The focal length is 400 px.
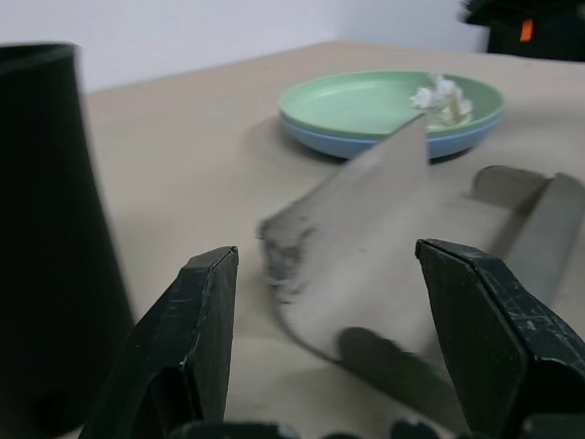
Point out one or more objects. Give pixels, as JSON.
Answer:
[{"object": "light blue plate", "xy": [369, 142]}]

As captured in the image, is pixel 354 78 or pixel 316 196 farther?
pixel 354 78

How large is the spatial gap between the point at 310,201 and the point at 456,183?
146 mm

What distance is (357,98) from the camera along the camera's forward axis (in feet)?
1.32

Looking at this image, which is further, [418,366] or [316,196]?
[316,196]

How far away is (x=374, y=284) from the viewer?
7.32 inches

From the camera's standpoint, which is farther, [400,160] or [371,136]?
[371,136]

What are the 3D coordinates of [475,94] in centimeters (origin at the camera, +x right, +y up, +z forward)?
(16.2, 11.1, 35.1)

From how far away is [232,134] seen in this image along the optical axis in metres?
0.36

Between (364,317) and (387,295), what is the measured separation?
0.059ft

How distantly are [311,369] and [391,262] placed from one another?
7.3cm

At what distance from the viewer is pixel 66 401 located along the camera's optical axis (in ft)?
0.42

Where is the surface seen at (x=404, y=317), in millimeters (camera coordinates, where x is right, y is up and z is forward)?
(46, -41, 166)

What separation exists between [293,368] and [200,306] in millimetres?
92

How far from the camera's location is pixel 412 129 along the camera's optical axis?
0.23 m

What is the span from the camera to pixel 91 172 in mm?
120

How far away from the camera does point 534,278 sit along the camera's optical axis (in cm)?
14.1

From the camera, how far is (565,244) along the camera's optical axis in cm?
15.6
